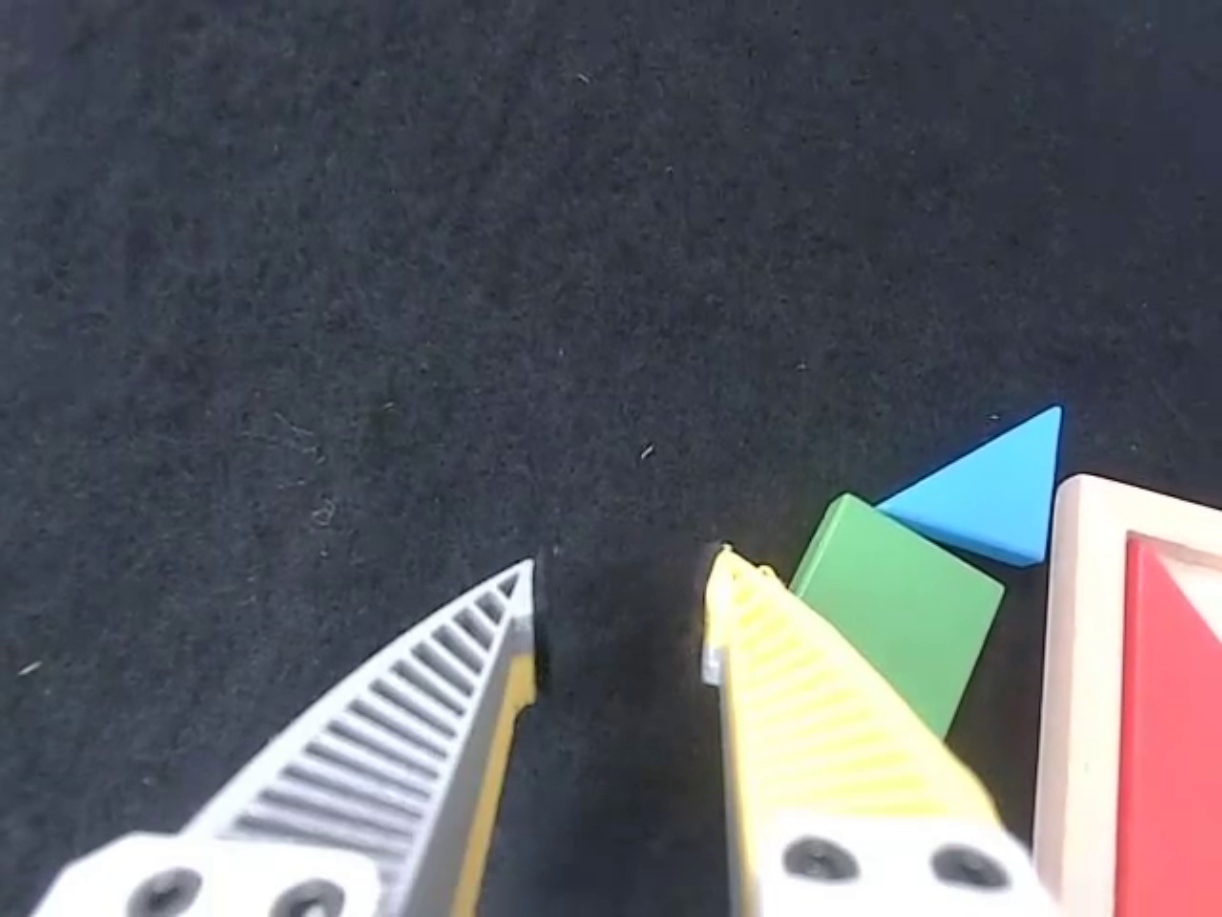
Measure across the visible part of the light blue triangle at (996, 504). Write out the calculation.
Real span: about 2.4 cm
Opposite edges: (967, 453), (1030, 564)
Apparent span = sqrt((1030 - 967)^2 + (564 - 453)^2) = 128 px
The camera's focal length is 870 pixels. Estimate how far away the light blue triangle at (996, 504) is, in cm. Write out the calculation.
Depth = focal length * real span / apparent span = 870 * 2.4 / 128 = 16.3 cm
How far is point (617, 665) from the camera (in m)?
0.16
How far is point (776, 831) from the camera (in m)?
0.08
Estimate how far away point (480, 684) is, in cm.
10.1
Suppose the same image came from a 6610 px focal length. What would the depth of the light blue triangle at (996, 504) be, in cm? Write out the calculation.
Depth = focal length * real span / apparent span = 6610 * 2.4 / 128 = 123.9 cm
